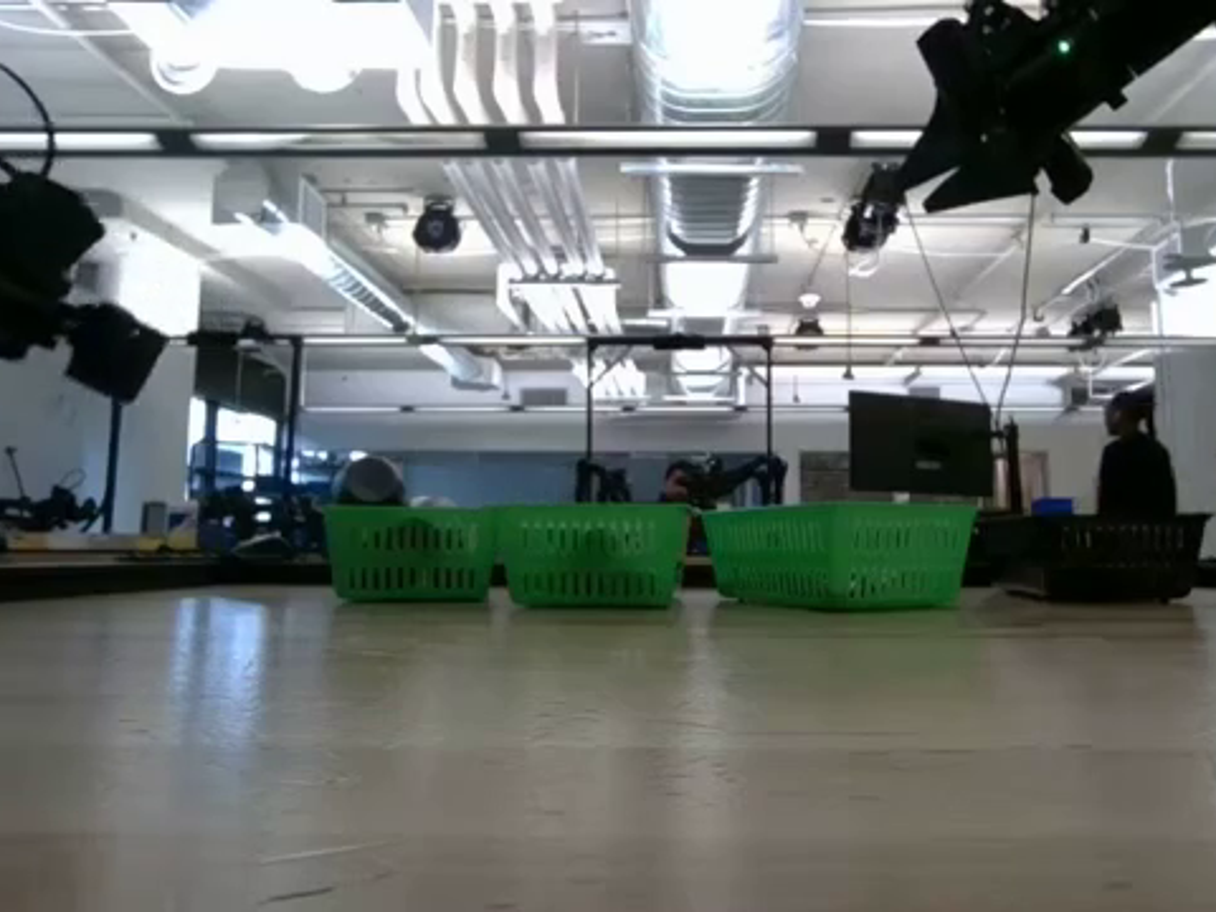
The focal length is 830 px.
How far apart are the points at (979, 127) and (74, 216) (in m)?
0.584
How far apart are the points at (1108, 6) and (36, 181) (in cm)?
68.3
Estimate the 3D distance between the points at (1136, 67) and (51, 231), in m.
0.684
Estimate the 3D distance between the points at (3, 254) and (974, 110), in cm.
59.7
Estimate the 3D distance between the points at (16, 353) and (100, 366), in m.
0.057
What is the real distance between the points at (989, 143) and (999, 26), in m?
0.084
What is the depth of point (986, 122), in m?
0.529
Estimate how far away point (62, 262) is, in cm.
53.3
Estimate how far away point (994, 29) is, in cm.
54.7
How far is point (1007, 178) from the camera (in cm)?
59.0
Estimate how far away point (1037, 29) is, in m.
0.530
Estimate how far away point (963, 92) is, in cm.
48.9
